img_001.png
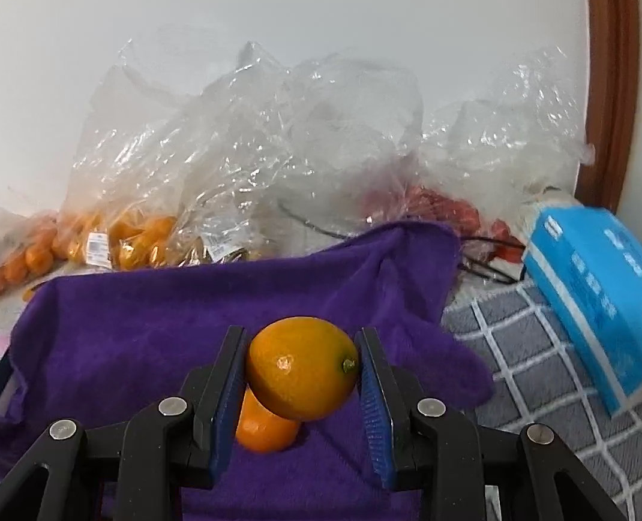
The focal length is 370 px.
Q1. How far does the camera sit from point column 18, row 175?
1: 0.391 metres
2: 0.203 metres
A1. 1: 0.391 metres

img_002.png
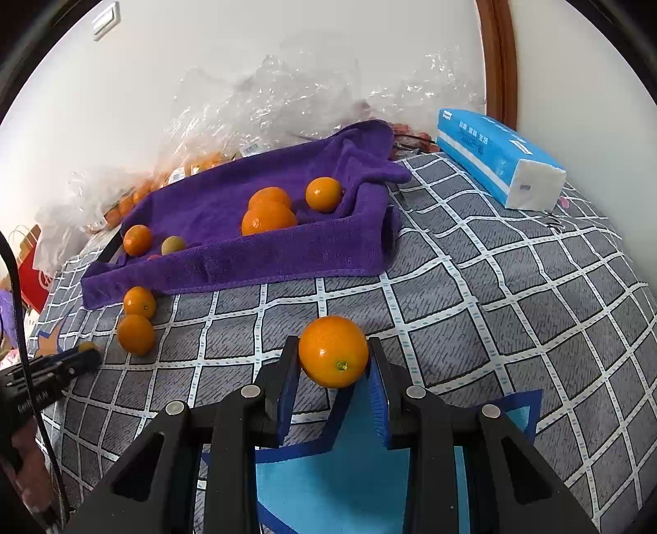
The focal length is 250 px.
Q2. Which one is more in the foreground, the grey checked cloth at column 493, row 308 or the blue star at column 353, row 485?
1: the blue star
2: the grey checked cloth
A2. 1: the blue star

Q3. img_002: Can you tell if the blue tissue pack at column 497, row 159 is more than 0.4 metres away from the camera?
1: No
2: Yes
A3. 1: No

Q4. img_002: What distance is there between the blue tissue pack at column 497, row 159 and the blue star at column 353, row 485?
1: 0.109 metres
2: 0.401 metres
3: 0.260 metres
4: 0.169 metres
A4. 3: 0.260 metres

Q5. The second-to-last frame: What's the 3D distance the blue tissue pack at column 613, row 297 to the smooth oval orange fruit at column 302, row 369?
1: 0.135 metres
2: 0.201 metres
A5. 2: 0.201 metres

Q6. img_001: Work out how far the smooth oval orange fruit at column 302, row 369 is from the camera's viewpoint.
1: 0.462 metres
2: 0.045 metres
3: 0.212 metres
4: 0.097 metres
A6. 4: 0.097 metres

